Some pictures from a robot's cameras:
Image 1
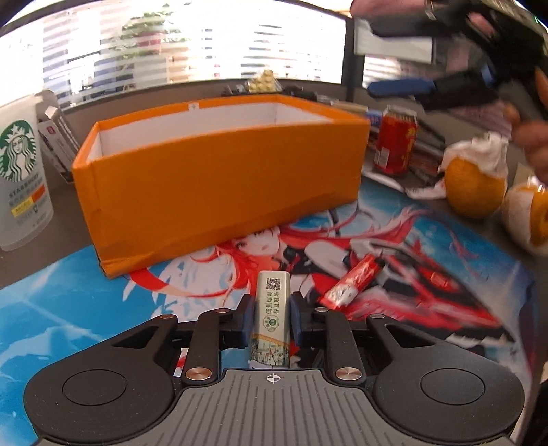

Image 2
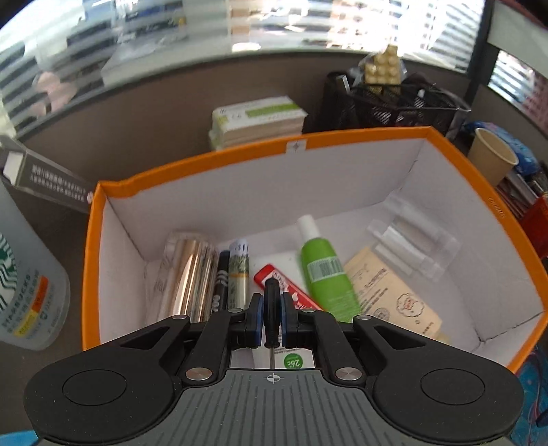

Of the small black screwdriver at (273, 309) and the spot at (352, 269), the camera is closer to the small black screwdriver at (273, 309).
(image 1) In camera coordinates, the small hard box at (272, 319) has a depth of 5in.
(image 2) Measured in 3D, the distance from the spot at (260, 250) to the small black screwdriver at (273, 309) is 4in.
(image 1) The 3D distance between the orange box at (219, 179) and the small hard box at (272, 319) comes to 5in.
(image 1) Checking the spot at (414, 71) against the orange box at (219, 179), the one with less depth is the orange box at (219, 179).
